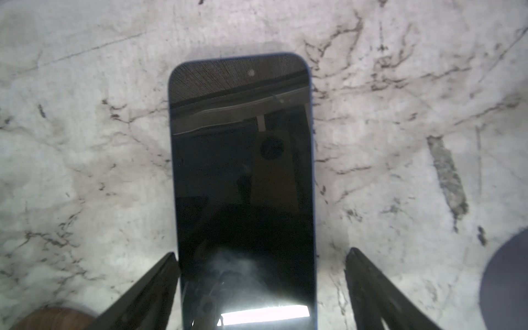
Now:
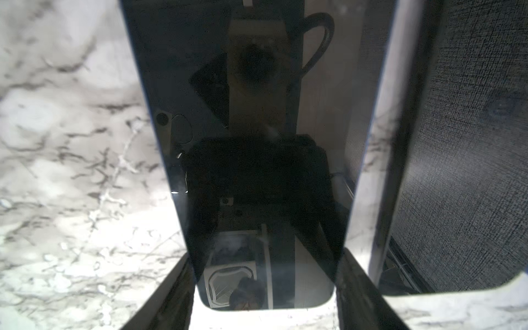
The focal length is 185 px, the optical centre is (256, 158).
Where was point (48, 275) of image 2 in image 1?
out of view
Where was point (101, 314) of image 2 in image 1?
out of view
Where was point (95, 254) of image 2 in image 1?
out of view
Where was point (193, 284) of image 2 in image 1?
on the gripper
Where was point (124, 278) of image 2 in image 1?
out of view
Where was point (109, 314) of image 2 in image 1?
out of view
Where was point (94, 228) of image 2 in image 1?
out of view
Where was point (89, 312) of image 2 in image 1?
out of view
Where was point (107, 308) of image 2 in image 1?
out of view
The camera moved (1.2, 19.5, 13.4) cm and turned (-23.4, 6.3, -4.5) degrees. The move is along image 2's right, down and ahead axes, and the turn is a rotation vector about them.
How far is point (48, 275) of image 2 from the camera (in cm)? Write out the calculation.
In image 1: out of view, so can't triangulate
Estimated depth ≈ 9.5 cm
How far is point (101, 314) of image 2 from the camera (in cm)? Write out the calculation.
In image 1: out of view, so can't triangulate
Estimated depth ≈ 10.9 cm
